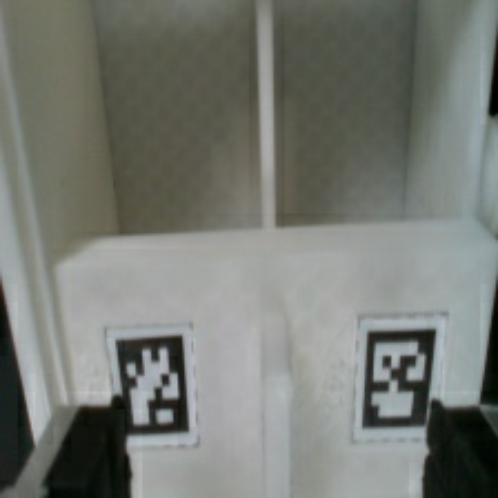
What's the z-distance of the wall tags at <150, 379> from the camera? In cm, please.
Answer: It's 10.2 cm away.
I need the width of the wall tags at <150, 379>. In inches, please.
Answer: I'd estimate 0.9 in.
